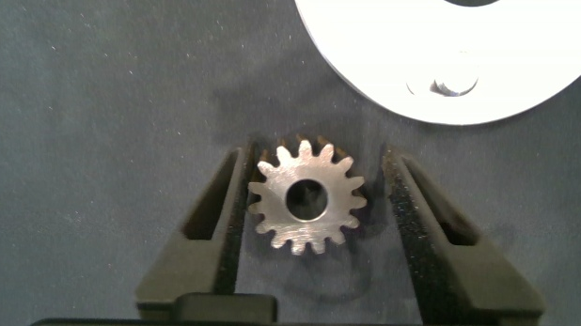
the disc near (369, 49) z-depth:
11.6 centimeters.
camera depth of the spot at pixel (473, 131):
13.1 centimeters.
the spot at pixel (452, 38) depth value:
11.7 centimeters.
